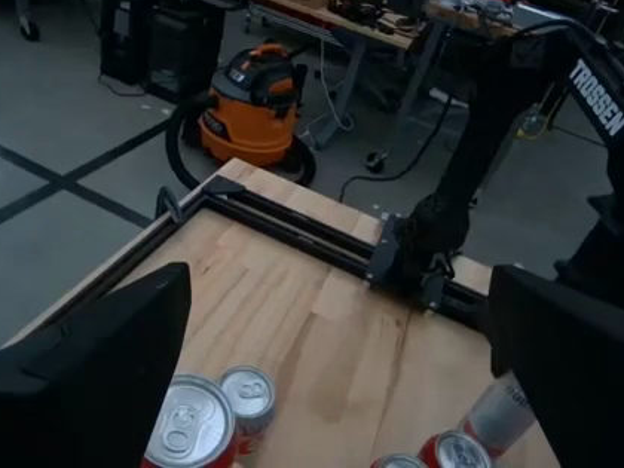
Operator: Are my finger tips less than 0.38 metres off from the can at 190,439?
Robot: yes
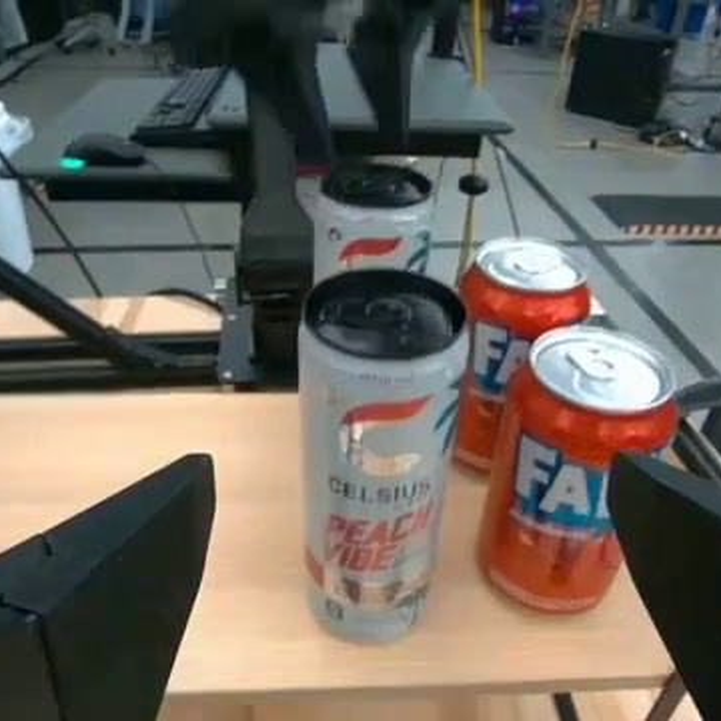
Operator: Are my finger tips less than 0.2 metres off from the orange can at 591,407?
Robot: yes
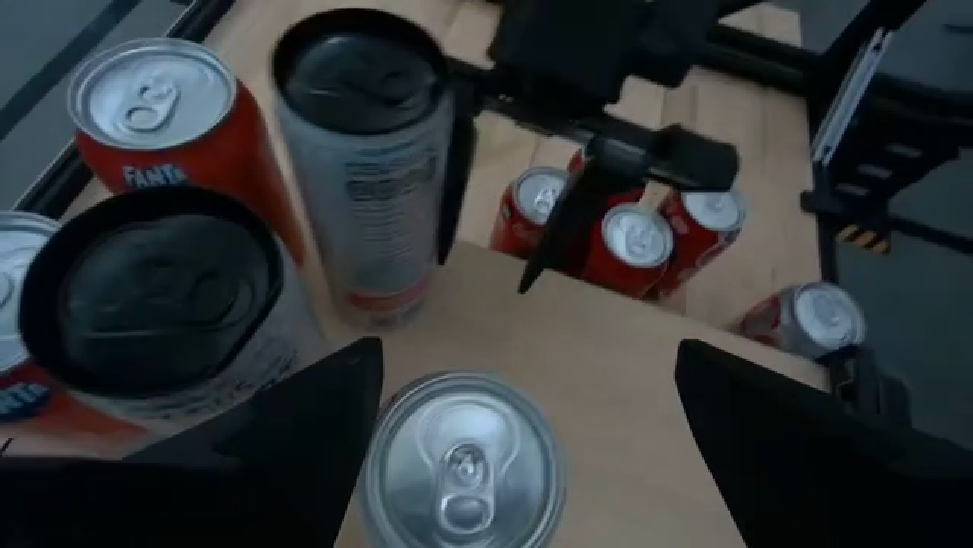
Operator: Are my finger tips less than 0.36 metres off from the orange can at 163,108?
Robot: yes
